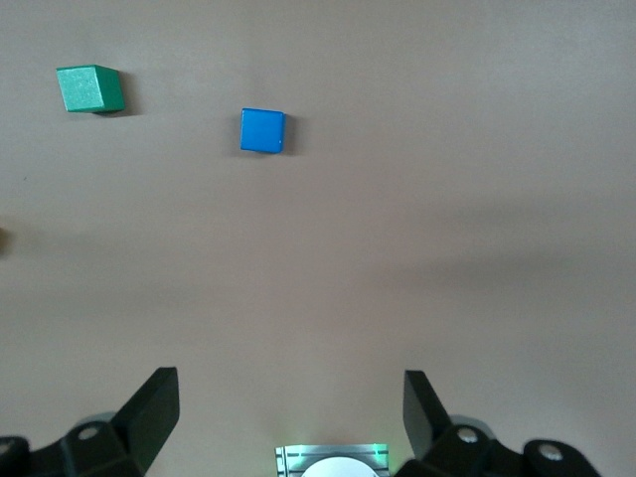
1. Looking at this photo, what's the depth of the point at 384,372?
It's about 60.5 centimetres away.
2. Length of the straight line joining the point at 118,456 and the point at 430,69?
Around 50.8 centimetres, point to point.
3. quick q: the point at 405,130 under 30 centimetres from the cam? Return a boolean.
false
